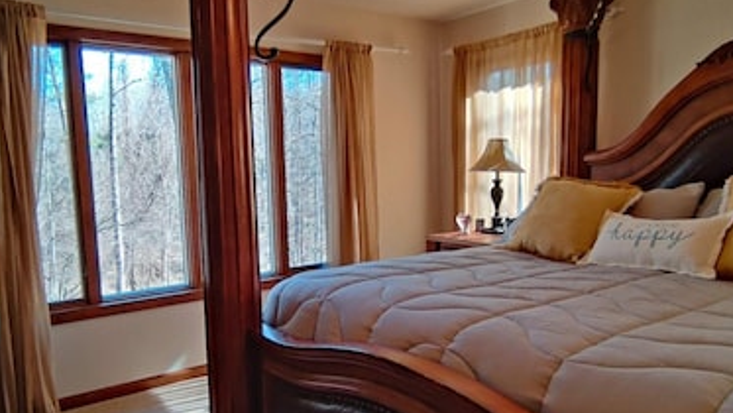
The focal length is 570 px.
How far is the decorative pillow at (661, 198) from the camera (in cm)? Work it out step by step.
Endpoints: (627, 210), (703, 198)
Actual size: about 34.8 cm
Apparent size = sqrt((703 - 627)^2 + (210 - 198)^2) = 77 px
Depth = focal length * actual size / apparent size = 570 * 34.8 / 77 = 257.6 cm
